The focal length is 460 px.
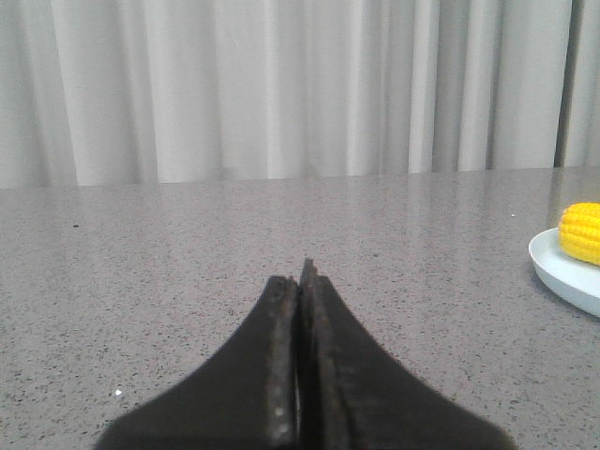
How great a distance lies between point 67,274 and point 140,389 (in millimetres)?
200

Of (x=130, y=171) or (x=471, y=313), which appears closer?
(x=471, y=313)

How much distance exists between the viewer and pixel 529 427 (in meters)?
0.227

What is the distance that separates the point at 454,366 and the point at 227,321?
6.08 inches

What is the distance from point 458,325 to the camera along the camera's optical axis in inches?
12.44

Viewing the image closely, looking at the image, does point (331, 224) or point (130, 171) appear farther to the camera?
point (130, 171)

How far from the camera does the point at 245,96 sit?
72.8 cm

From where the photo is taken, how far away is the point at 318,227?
0.519 metres

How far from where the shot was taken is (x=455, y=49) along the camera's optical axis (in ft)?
2.406

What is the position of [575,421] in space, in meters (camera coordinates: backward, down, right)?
(-0.229, 0.108, 0.136)

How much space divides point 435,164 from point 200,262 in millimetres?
490

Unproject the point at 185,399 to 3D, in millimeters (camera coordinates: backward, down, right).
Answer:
(-63, 27, -16)

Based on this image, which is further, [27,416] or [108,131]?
[108,131]

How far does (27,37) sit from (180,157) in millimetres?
287

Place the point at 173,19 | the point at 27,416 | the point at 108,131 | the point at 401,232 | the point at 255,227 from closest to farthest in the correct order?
the point at 27,416, the point at 401,232, the point at 255,227, the point at 173,19, the point at 108,131

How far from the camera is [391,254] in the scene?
1.431ft

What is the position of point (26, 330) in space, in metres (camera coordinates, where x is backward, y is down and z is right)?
(-0.328, 0.089, -0.194)

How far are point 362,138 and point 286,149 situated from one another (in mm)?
124

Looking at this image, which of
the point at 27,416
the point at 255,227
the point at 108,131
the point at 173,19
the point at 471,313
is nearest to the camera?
the point at 27,416

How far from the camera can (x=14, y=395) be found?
261 mm

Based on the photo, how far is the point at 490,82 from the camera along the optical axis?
745 mm

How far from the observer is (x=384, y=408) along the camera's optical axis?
0.207ft

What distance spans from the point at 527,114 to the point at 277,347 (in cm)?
79.6
